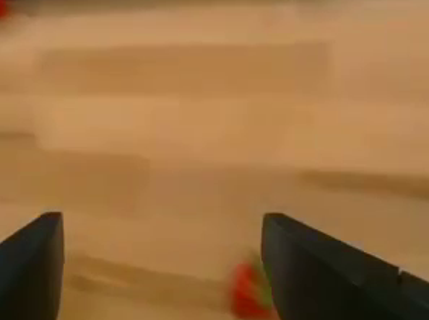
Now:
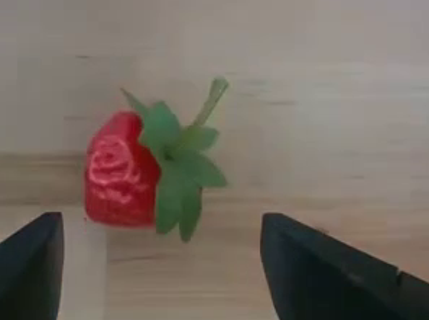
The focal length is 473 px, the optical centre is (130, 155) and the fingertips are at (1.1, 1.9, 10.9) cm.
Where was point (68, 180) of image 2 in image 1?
[222, 296]
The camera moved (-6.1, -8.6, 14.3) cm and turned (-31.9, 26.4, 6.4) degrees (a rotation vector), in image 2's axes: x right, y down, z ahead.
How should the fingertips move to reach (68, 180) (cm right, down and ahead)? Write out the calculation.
Same point in image 1: (222, 296)
Lens distortion: small
Without the rotation = (222, 296) rotated by (31.9, -26.4, -6.4) degrees = (-6, 23)
Disparity in y = 23 - 180 = -157 px
Pixels from centre = 23 - 155 = -132 px
Depth = (focal length × move down - pixels from centre × move ahead) / disparity = (473 × (-8.6) - (-132) × 14.3) / (-157) = (-4067.8 - (-1887.6)) / (-157) = -2180.2 / (-157) = 13.9 cm
Right of the camera = (x - centre x) × depth / focal length = (68 - 130) × 13.9 / 473 = -1.8 cm
Down from the camera = (y - centre y) × depth / focal length = (180 - 155) × 13.9 / 473 = 0.7 cm
Offset = (right, down, depth) - fingertips = (-1.8, 0.7, 13.9) - (1.1, 1.9, 10.9) = (-2.9, -1.2, 3.0) cm
Is that point where the fingertips would close? no
